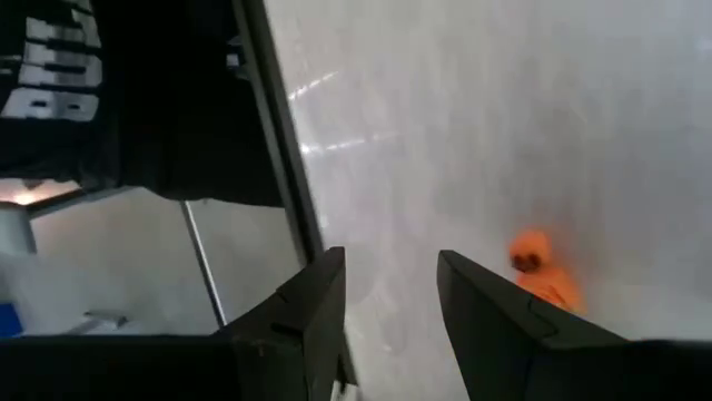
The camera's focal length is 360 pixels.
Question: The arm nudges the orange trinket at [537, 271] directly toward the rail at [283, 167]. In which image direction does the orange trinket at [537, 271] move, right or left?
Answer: left

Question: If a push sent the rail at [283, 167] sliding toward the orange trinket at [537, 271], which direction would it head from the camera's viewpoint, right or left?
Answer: right

